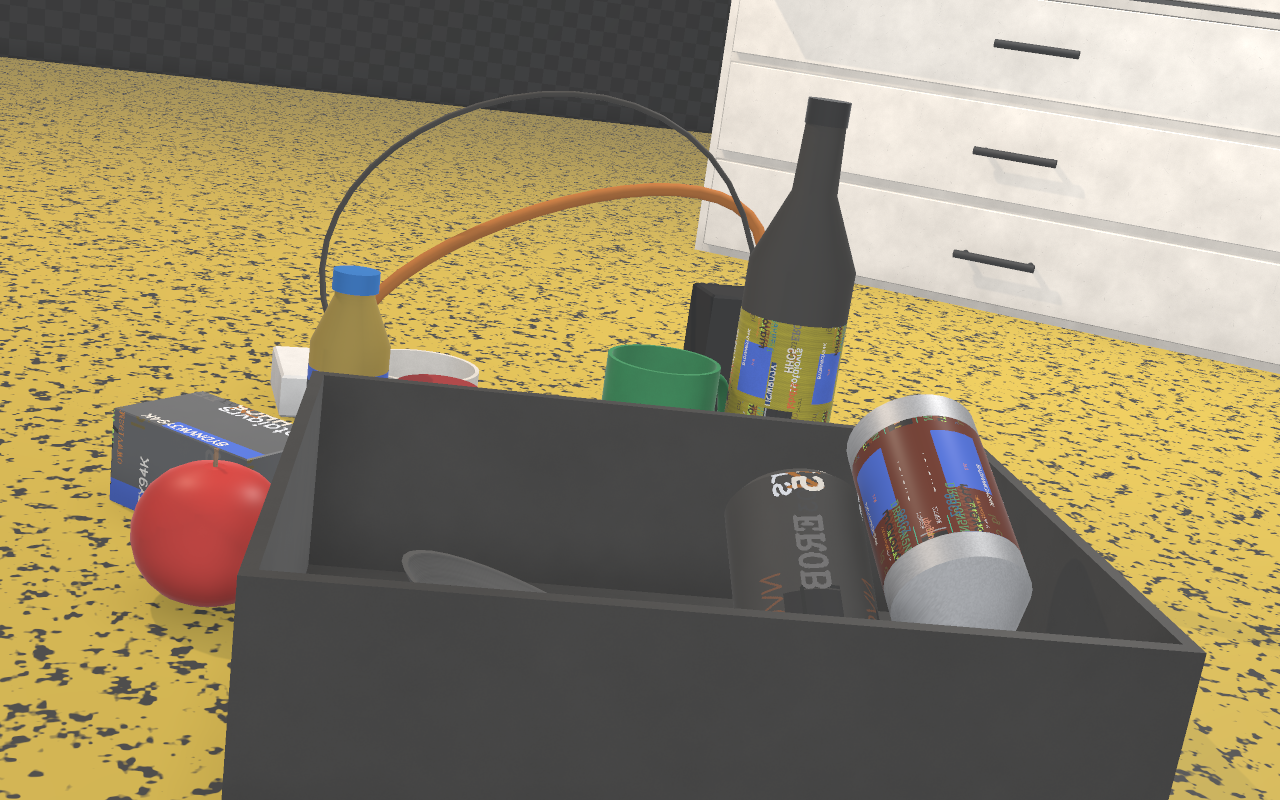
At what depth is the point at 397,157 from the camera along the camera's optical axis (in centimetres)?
272.9

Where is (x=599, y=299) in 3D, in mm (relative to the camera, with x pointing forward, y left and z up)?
(1746, 48, 119)

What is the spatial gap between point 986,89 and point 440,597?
5.123 ft

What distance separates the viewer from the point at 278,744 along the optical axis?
587mm

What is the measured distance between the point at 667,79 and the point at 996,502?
348.8cm

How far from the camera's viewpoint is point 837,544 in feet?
2.270

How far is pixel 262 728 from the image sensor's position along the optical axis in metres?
0.584

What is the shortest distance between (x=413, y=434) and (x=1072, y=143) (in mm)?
1320

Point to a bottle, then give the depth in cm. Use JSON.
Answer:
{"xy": [936, 516], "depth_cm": 68.1}

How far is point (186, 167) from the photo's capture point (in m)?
2.274

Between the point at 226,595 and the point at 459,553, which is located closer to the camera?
the point at 226,595

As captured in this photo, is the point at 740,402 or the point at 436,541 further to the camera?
the point at 740,402

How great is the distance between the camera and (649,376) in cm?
102.0

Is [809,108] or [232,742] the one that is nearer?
[232,742]

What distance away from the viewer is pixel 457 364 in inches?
42.89

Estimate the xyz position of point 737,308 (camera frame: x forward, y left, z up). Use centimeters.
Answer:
(125.8, -8.3, 7.8)

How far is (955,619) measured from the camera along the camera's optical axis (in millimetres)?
659

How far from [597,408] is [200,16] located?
121.34 inches
